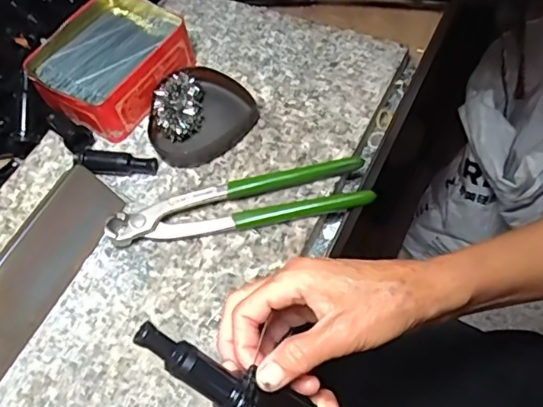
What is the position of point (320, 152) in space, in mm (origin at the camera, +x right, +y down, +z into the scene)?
(40, -41, 454)

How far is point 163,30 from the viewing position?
1.704 feet

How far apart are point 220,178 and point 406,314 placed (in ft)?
0.678

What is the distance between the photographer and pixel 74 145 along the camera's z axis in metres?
0.464

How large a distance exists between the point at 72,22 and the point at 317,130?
249 mm

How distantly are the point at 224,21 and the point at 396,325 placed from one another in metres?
0.367

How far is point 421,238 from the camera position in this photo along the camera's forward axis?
114.4 cm

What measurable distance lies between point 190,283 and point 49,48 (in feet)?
0.857

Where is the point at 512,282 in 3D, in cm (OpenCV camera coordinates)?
(13.5, 4.4, 31.7)

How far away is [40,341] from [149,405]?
97mm

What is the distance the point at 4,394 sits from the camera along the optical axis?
0.375m

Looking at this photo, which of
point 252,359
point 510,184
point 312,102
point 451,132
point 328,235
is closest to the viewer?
point 252,359

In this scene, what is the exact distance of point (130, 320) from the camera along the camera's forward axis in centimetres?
39.5

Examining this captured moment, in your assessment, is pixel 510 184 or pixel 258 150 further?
pixel 510 184

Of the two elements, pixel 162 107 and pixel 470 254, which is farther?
pixel 162 107

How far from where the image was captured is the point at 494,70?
0.938 m

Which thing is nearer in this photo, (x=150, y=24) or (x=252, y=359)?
(x=252, y=359)

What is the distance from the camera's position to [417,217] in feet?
3.762

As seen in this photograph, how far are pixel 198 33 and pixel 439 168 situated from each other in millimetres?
789

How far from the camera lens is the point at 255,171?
1.484 feet

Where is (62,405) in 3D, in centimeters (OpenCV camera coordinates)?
(-14.1, 13.6, 36.7)

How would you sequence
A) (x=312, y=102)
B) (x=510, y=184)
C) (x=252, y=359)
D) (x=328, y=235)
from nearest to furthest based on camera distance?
(x=252, y=359) → (x=328, y=235) → (x=312, y=102) → (x=510, y=184)

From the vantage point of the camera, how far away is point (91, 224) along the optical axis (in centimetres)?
42.9
